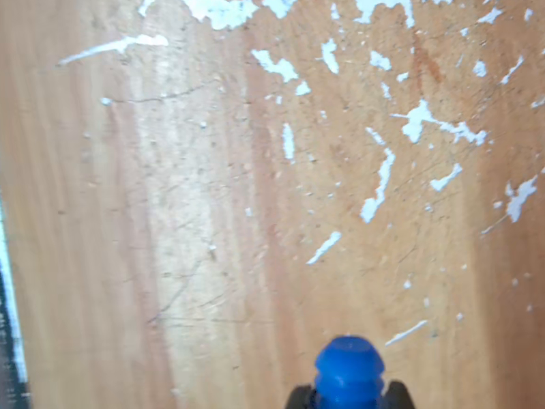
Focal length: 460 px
Q1. For this image, determine the depth of point (x=417, y=222). Measure in mm.
A1. about 200mm

Q2. How far away does point (x=129, y=184) sit from the point where this was shot (mm)?
A2. about 226mm

Q3. Looking at this photo, what's the depth of point (x=458, y=376) (mm)?
A3. about 206mm

